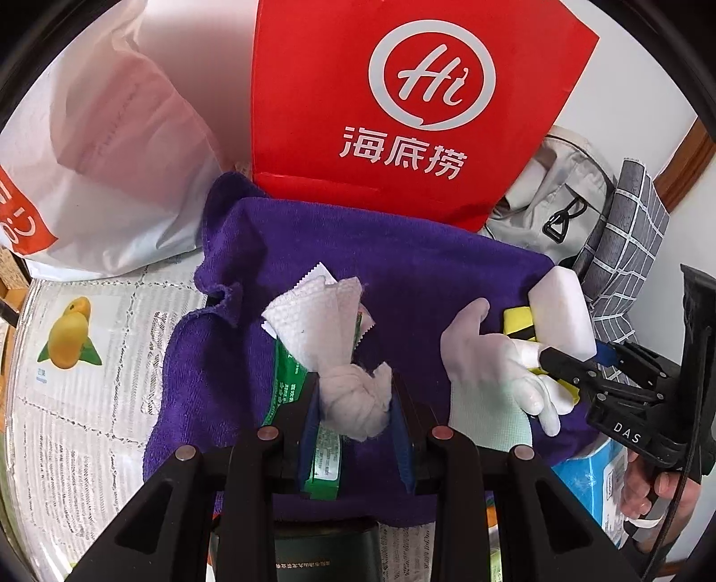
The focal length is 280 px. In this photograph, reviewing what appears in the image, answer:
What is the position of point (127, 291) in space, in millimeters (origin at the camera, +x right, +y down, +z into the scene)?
(-182, -15, 166)

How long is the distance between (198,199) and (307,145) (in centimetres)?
9.1

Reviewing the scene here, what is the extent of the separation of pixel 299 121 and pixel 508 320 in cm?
23.1

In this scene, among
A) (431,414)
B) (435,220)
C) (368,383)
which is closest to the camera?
(431,414)

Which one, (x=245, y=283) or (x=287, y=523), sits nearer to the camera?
(x=287, y=523)

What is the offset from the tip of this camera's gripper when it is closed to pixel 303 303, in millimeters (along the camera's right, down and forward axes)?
(-24, -38, 4)

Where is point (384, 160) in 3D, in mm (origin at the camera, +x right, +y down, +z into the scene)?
(23, -111, 182)

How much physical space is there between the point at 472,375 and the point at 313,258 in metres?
0.150

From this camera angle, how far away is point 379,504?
0.117 m

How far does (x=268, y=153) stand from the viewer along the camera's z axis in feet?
0.566

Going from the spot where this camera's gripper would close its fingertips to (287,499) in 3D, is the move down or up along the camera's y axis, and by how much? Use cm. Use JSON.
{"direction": "down", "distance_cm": 6.3}

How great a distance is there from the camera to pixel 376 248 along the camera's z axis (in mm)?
225

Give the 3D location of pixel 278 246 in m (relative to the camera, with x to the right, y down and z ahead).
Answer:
(-0.059, -0.051, 0.207)

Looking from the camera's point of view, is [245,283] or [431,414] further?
[245,283]

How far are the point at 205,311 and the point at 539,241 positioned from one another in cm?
32.4

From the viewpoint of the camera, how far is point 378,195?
21.1 cm

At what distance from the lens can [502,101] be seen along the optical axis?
13.0cm

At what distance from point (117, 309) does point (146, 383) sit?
6.8cm

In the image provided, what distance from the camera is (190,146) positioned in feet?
0.463

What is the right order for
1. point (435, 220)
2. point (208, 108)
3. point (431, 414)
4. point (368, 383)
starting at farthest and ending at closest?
1. point (435, 220)
2. point (208, 108)
3. point (368, 383)
4. point (431, 414)

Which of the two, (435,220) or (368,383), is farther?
(435,220)

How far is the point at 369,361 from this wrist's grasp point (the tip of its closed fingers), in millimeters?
59

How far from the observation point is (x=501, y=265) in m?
0.251

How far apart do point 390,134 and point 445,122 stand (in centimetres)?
4.1

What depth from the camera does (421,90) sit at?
0.130 m

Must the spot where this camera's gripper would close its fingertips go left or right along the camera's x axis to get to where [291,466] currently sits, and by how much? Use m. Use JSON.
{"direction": "left", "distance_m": 0.017}

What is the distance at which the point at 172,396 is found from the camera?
0.393 ft
